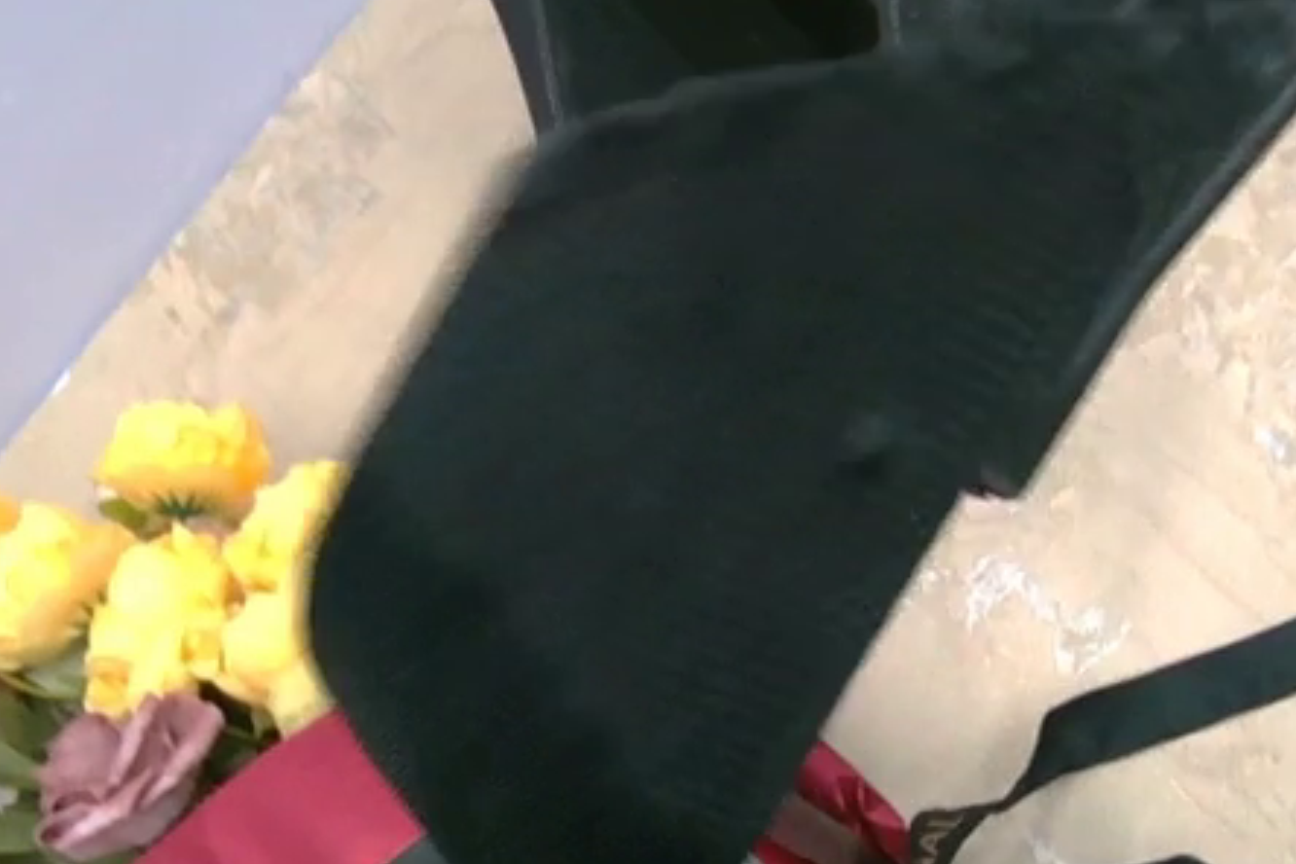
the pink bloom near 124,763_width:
4.4 cm
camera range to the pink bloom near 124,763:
34.8 cm
